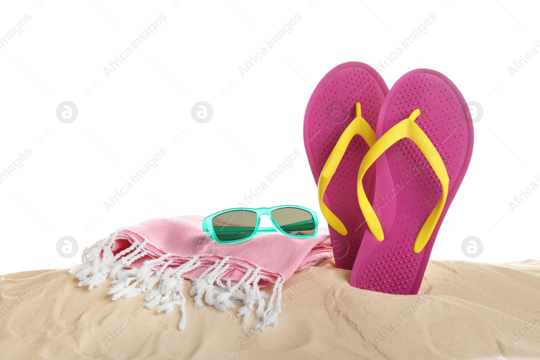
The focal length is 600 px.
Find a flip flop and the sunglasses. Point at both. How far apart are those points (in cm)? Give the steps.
Flip flop: at (411, 180), depth ≈ 69.7 cm
Sunglasses: at (251, 219), depth ≈ 74.0 cm
Gap across the image ≈ 19.3 cm
Depth gap = 74.0 - 69.7 = 4.3 cm
Total distance = sqrt(gap across the image^2 + depth gap^2) = sqrt(19.3^2 + 4.3^2) = 19.8 cm
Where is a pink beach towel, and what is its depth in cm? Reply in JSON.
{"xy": [198, 265], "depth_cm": 68.6}
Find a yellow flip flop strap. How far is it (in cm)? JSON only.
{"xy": [432, 160], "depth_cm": 67.5}
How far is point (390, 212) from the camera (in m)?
0.688
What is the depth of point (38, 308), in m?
0.630
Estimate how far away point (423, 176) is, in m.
0.694
